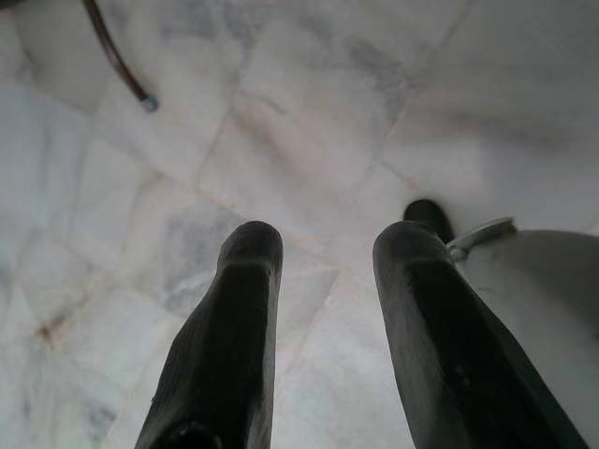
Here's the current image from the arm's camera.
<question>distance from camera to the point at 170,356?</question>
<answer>Approximately 6.7 centimeters.</answer>
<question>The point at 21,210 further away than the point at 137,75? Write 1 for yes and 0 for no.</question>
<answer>1</answer>
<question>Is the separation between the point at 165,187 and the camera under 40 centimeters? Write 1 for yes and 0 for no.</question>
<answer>0</answer>
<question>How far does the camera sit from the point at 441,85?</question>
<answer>Around 56.1 centimeters.</answer>
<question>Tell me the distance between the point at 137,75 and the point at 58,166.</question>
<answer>About 27.2 centimeters apart.</answer>
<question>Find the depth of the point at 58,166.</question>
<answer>Depth: 79.8 centimeters.</answer>
